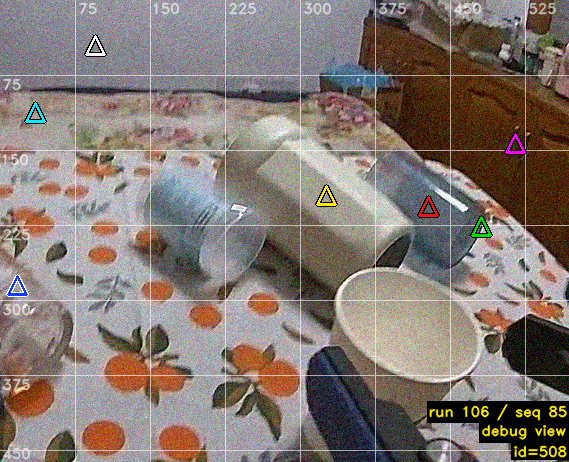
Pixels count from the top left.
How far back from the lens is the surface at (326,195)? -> 12.5 inches
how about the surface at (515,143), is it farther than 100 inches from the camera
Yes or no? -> No
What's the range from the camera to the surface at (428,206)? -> 15.1 inches
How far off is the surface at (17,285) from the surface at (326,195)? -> 7.8 inches
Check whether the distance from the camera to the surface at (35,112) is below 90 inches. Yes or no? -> Yes
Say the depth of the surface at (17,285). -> 8.2 inches
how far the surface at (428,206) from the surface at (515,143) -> 55.1 inches
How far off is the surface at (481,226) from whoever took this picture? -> 15.5 inches
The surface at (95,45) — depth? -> 75.7 inches
